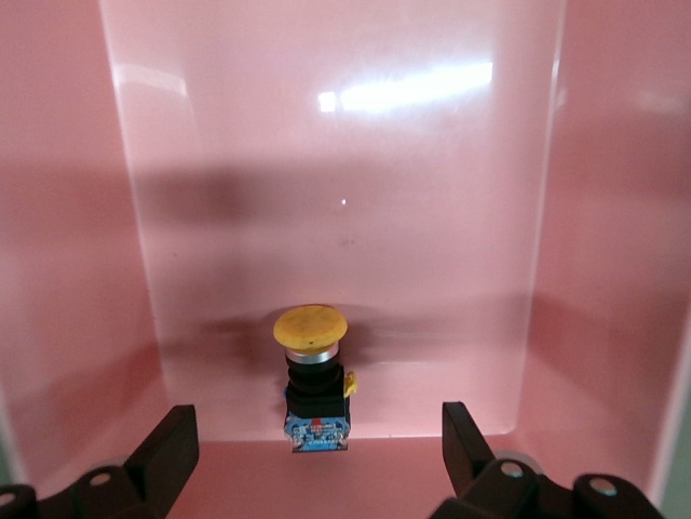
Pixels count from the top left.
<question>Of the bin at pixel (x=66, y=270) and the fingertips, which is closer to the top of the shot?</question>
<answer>the bin at pixel (x=66, y=270)</answer>
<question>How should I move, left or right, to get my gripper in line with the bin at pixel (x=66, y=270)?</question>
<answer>left</answer>
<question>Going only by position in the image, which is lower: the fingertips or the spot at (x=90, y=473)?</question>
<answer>the spot at (x=90, y=473)</answer>
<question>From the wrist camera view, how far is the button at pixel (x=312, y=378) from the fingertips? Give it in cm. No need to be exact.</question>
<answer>6</answer>
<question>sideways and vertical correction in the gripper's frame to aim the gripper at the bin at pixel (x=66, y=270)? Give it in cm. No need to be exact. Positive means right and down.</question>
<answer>[-11, -5]</answer>
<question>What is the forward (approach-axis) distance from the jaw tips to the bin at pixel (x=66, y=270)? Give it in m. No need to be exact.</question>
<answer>0.02</answer>
